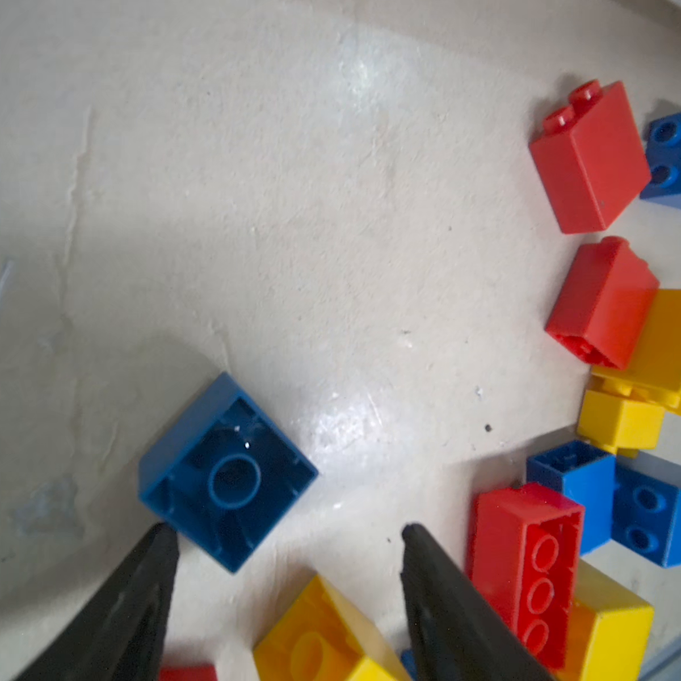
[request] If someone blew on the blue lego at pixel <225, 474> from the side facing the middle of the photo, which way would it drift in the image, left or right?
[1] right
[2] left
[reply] [2]
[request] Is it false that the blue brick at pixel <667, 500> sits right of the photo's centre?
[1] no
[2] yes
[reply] [1]
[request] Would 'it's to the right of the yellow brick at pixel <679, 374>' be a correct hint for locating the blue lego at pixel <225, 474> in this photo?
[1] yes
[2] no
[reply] [2]
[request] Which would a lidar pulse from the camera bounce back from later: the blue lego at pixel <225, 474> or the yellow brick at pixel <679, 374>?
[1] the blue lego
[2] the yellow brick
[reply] [2]
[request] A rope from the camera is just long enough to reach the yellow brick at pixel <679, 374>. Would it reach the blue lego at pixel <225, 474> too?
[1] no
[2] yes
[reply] [2]
